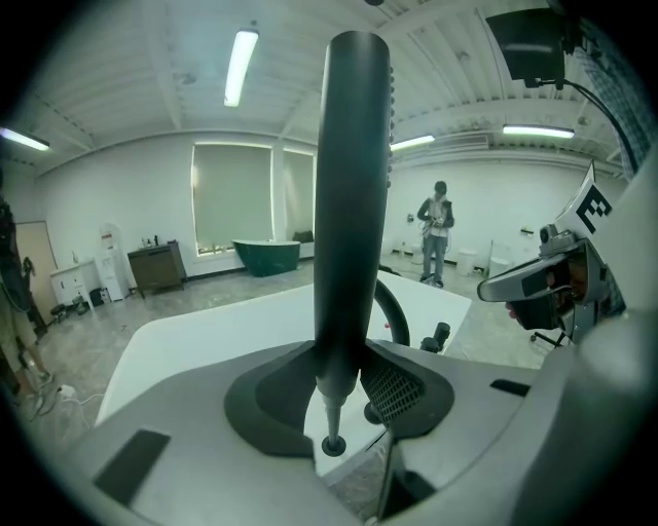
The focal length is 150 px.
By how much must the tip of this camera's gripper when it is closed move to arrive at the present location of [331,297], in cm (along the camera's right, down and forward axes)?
(-0.9, -3.4, -2.7)

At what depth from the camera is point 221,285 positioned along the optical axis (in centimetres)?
222.5

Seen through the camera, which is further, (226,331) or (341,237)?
(226,331)

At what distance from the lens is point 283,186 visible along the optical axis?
3109 millimetres

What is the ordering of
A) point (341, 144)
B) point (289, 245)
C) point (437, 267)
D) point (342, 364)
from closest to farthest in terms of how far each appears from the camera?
point (341, 144) < point (342, 364) < point (437, 267) < point (289, 245)

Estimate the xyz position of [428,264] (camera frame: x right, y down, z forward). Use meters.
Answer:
(1.548, 0.059, 2.335)

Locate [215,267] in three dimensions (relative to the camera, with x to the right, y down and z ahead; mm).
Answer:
(-2281, 129, 2567)

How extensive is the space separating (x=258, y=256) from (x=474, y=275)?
418.1cm

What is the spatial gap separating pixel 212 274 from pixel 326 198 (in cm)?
341.4

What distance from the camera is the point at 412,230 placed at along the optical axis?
4.089 m

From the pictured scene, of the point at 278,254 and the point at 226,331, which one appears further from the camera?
the point at 278,254

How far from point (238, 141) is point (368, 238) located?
3.768 m

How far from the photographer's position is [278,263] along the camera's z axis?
270.4cm

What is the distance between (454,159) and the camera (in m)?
2.697

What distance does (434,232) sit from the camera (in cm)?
215.7

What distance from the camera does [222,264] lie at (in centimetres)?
264.5

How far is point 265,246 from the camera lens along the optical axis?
245.6cm

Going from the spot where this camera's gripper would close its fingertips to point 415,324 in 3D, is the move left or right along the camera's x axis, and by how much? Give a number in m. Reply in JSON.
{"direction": "right", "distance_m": 0.432}

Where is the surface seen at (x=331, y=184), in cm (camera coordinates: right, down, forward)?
(-0.1, -3.9, 7.4)

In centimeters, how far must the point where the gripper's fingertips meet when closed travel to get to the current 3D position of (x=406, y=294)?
98.6

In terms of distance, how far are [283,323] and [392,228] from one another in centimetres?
460.1

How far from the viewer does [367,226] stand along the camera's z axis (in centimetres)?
7.6

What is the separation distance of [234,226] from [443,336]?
3.432 metres

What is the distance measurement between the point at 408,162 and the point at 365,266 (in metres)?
4.660

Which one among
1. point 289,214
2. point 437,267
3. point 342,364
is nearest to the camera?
point 342,364

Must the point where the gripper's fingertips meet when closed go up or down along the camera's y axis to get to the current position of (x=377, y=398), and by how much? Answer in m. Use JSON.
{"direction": "down", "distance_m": 0.041}
